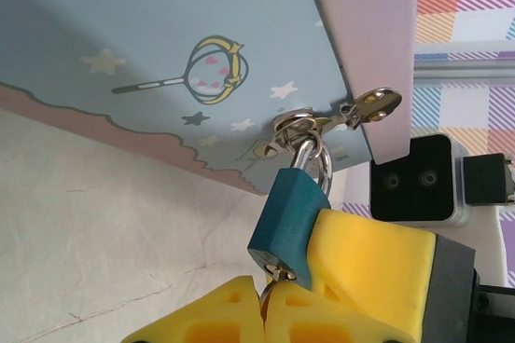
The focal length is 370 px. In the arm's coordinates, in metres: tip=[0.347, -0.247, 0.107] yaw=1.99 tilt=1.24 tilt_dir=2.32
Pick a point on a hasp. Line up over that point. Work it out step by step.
Hasp: pixel (298, 125)
Going straight down, the gripper lands at: (22, 257)
Gap right in the picture: about 0.020 m
Gap up in the picture: about 0.044 m
Picture right, in the arm's axes = (cos(yaw), sin(yaw)) = (cos(1.99), sin(1.99)) = (-0.407, 0.913)
Picture up, in the arm's axes = (-sin(yaw), cos(yaw)) = (-0.913, -0.407)
Move = gap right * picture right + gap up * picture up = 0.020 * (-0.407, 0.913) + 0.044 * (-0.913, -0.407) = (-0.048, 0.000) m
New position = tip + move = (0.347, -0.247) + (-0.048, 0.000) = (0.299, -0.247) m
Length of the move = sqrt((-0.048)^2 + 0.000^2) = 0.048 m
Lined up already (within 0.02 m)? 0.048 >= 0.02, so no
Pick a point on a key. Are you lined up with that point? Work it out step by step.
Key: pixel (273, 270)
Going straight down, the gripper lands at: (22, 257)
Gap right in the picture: about 0.001 m
Gap up in the picture: about 0.009 m (as if seen from straight overhead; perspective puts the point's pixel below the landing spot)
Picture right, in the arm's axes = (cos(yaw), sin(yaw)) = (cos(1.99), sin(1.99)) = (-0.407, 0.913)
Picture up, in the arm's axes = (-sin(yaw), cos(yaw)) = (-0.913, -0.407)
Move = gap right * picture right + gap up * picture up = 0.001 * (-0.407, 0.913) + 0.009 * (-0.913, -0.407) = (-0.009, -0.003) m
New position = tip + move = (0.347, -0.247) + (-0.009, -0.003) = (0.338, -0.250) m
Length of the move = sqrt((-0.009)^2 + (-0.003)^2) = 0.009 m
Lined up (within 0.02 m)? 0.009 < 0.02, so yes
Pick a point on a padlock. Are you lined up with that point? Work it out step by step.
Padlock: pixel (291, 218)
Going straight down, the gripper lands at: (22, 257)
Gap right in the picture: about 0.001 m
Gap up in the picture: about 0.022 m
Picture right, in the arm's axes = (cos(yaw), sin(yaw)) = (cos(1.99), sin(1.99)) = (-0.407, 0.913)
Picture up, in the arm's axes = (-sin(yaw), cos(yaw)) = (-0.913, -0.407)
Move = gap right * picture right + gap up * picture up = 0.001 * (-0.407, 0.913) + 0.022 * (-0.913, -0.407) = (-0.020, -0.008) m
New position = tip + move = (0.347, -0.247) + (-0.020, -0.008) = (0.327, -0.255) m
Length of the move = sqrt((-0.020)^2 + (-0.008)^2) = 0.022 m
Lined up (within 0.02 m)? 0.022 >= 0.02, so no
